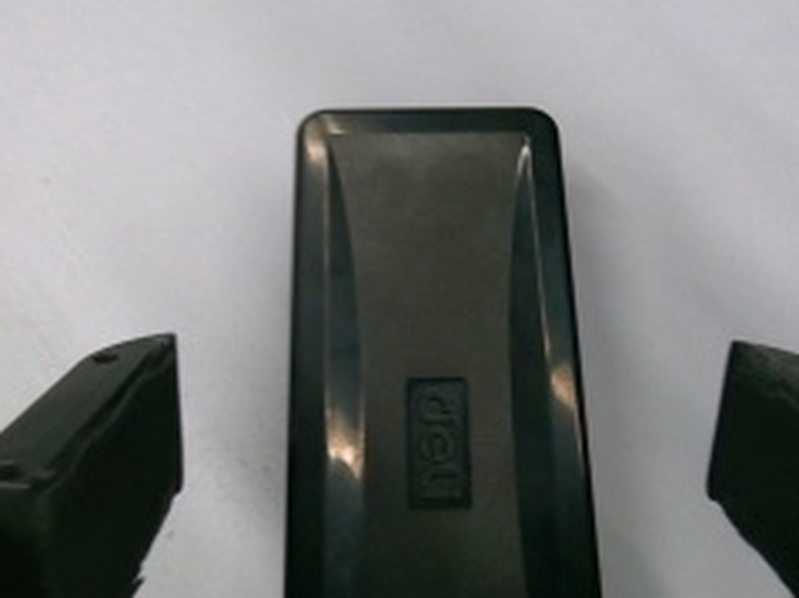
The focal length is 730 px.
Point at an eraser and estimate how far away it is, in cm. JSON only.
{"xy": [442, 425], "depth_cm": 11.8}
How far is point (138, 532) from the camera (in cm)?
8.2
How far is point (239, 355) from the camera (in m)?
0.15
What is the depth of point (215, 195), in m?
0.16
